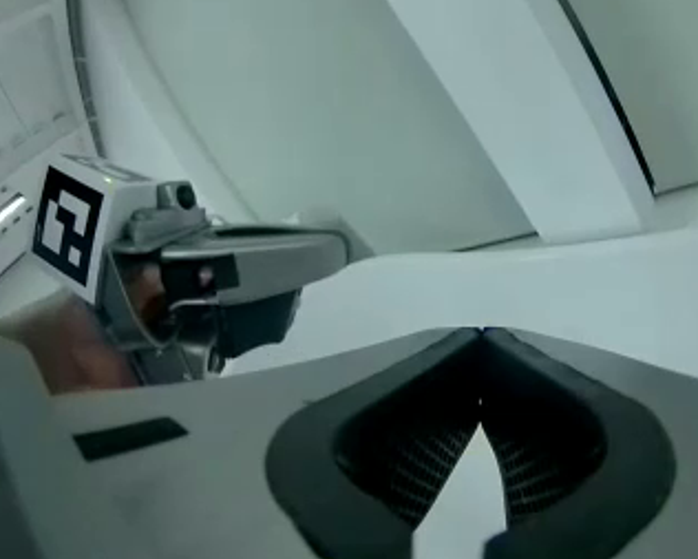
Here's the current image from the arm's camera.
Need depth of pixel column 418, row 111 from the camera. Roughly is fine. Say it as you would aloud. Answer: seventy-six centimetres
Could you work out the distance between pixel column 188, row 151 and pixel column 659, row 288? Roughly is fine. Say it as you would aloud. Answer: two hundred ten centimetres
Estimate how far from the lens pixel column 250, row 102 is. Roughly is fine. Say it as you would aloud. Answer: one hundred twenty-five centimetres
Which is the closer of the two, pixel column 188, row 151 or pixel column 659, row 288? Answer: pixel column 659, row 288
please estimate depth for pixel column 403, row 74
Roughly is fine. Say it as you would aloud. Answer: seventy-one centimetres
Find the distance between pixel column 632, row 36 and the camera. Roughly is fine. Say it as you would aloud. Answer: thirty-two centimetres
